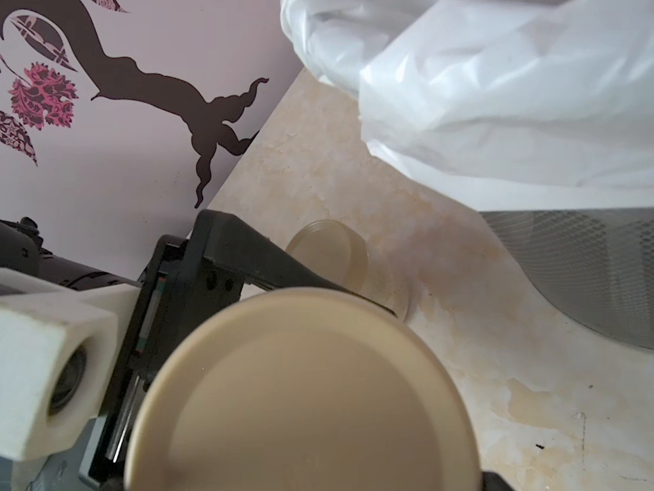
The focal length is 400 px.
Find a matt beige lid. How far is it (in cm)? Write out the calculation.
Position in the image: (302, 478)
Edge pixels: (127, 465), (478, 465)
Apparent size = 478 - 127 = 351 px
Real size: about 7.7 cm
Depth = focal length * real size / apparent size = 400 * 7.7 / 351 = 8.8 cm
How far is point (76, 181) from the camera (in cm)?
64.2
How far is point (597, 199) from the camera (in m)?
0.102
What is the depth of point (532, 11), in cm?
7.3
